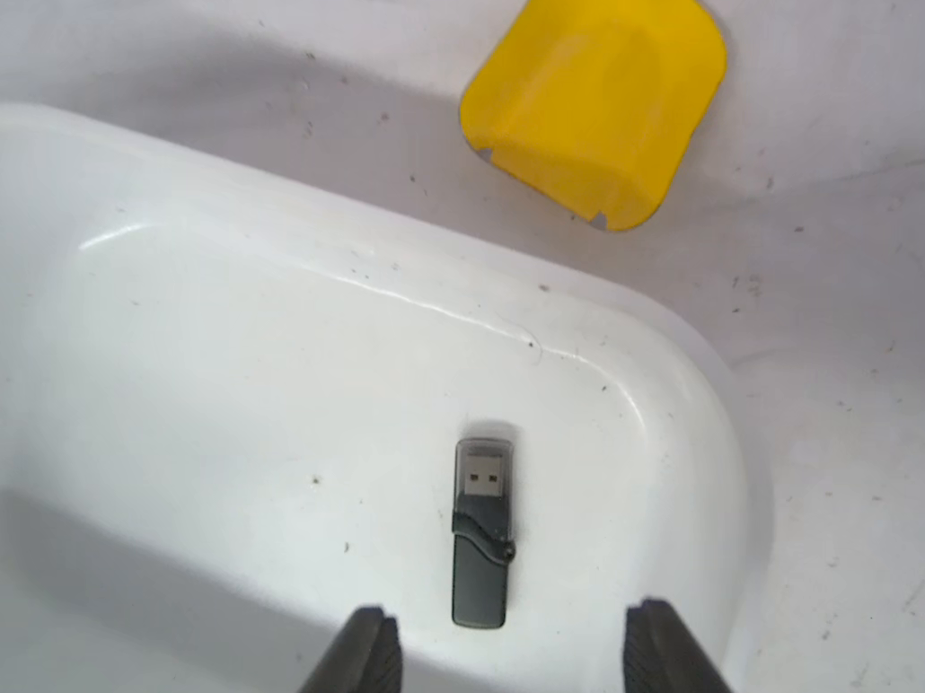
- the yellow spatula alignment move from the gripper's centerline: right 3 centimeters, up 6 centimeters
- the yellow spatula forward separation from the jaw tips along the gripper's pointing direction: 14 centimeters
